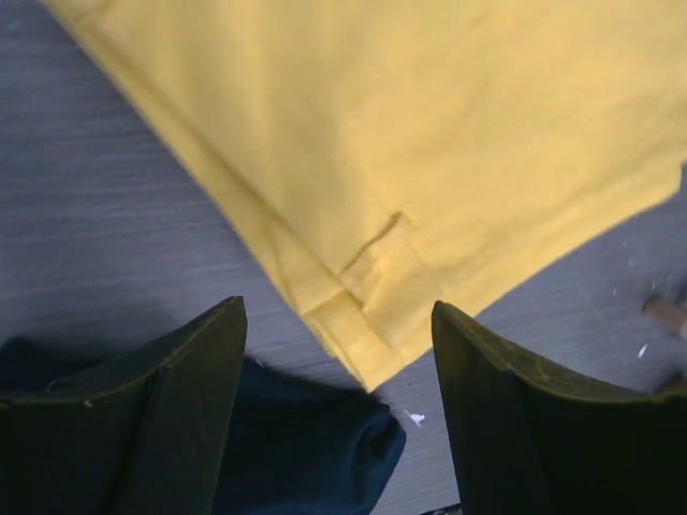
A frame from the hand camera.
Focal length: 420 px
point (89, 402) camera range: 2 inches.
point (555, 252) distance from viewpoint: 9 inches.
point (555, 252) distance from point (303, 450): 7 inches.
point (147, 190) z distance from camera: 8 inches.
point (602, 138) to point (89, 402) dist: 10 inches.
